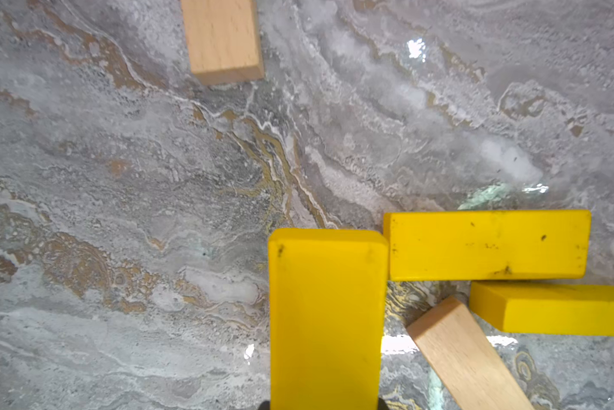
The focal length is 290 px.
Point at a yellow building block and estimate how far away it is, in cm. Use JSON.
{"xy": [327, 266], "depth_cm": 7.0}
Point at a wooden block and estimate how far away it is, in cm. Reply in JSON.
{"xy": [459, 352], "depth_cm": 13.8}
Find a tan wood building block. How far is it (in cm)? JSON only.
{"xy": [219, 17], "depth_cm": 11.9}
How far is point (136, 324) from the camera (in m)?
0.152
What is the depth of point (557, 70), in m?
0.135
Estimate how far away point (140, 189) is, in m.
0.143
